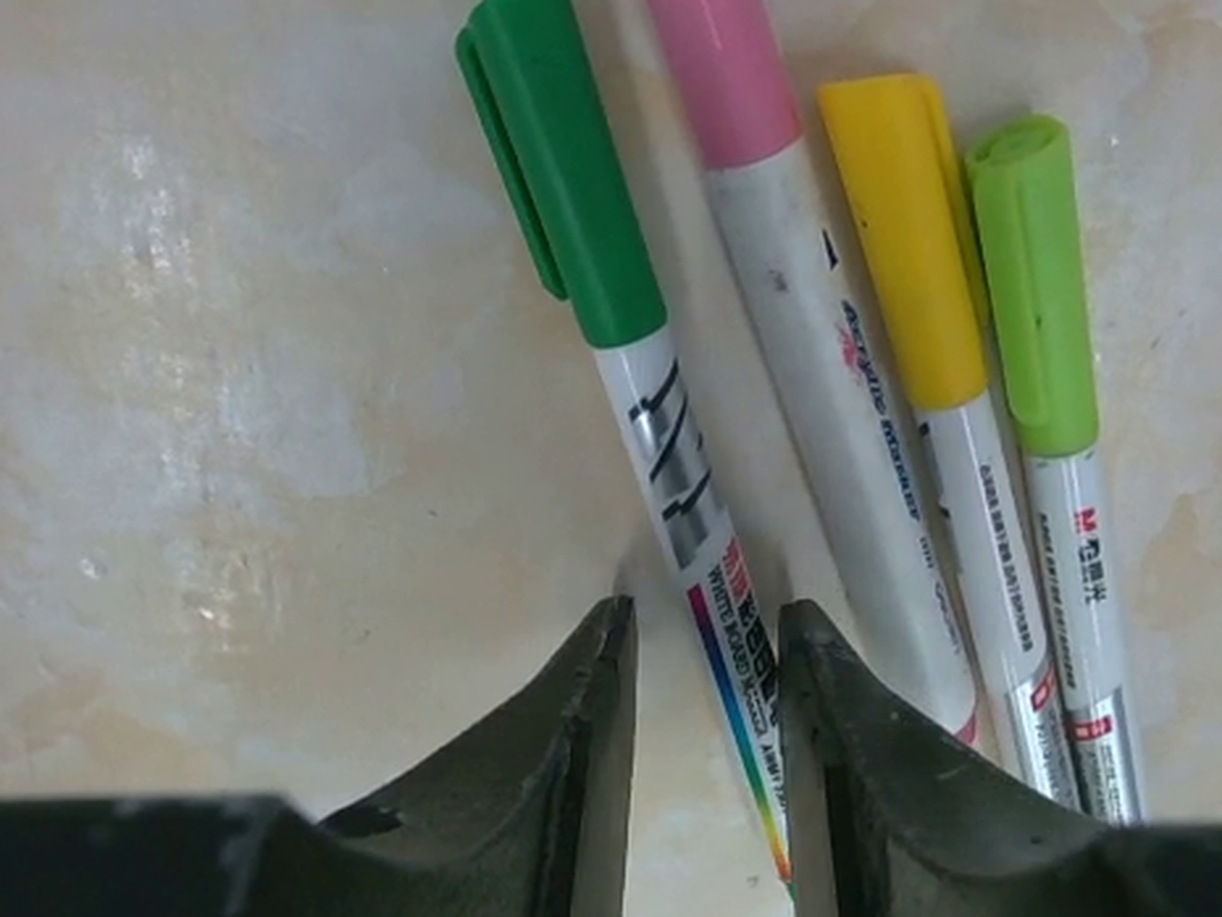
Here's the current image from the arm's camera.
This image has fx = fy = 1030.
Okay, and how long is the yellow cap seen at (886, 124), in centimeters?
4.0 centimeters

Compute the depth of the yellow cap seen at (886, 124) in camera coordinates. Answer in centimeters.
11.5 centimeters

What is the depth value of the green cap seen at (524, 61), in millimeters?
104 millimeters

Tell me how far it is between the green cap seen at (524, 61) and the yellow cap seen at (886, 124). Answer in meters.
0.041 meters

